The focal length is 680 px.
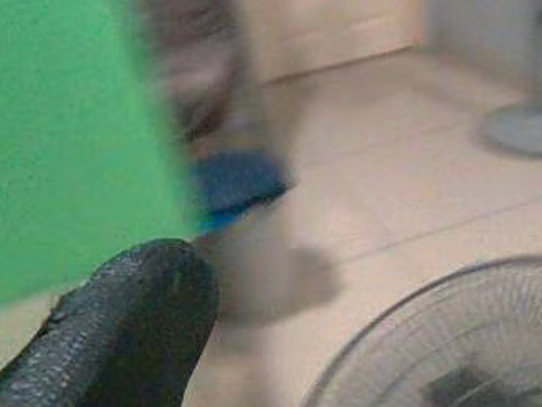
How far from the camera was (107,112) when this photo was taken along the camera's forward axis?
14.02 inches

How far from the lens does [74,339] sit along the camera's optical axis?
0.069 metres

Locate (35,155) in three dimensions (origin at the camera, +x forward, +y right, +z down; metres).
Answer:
(0.359, -0.115, -0.023)

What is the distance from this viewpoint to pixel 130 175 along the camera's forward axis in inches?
14.70

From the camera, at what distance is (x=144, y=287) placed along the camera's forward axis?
0.080 m

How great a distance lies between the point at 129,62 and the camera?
34.8 cm

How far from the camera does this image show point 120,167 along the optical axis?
14.56 inches

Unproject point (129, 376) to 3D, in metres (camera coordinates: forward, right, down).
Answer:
(0.076, -0.015, 0.019)

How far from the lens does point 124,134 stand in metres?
0.363

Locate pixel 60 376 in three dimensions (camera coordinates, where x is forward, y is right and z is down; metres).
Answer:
(0.065, -0.019, 0.016)

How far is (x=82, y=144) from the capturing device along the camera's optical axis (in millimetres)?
361

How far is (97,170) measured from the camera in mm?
368
